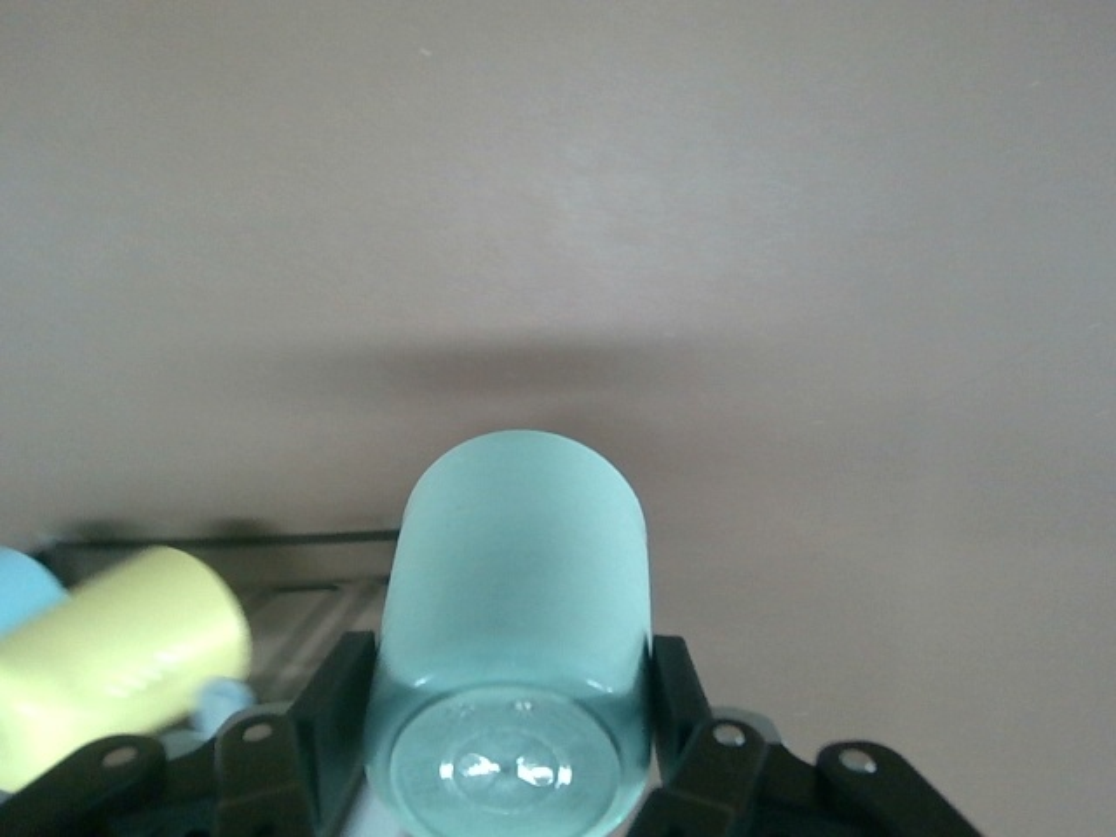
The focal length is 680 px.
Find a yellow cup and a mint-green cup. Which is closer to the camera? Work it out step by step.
Yellow cup: pixel (117, 661), depth ≈ 25.7 cm
Mint-green cup: pixel (510, 724), depth ≈ 11.8 cm
Depths: 11.8 < 25.7
Answer: mint-green cup
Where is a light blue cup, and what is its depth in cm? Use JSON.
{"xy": [32, 592], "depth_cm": 29.3}
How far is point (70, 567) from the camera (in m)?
0.395
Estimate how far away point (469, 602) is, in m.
0.129
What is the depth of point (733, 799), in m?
0.096
